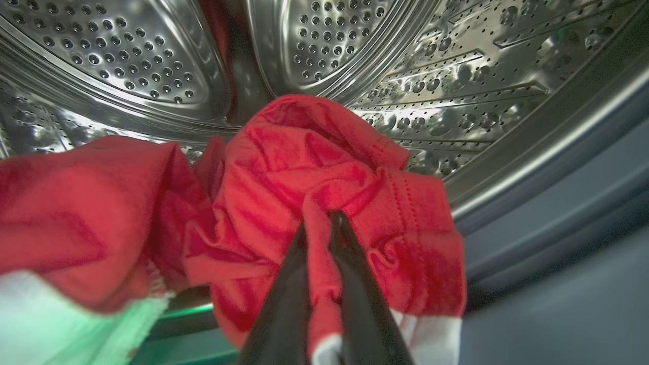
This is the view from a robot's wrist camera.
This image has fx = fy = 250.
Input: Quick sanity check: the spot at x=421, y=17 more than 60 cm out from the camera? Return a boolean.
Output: false
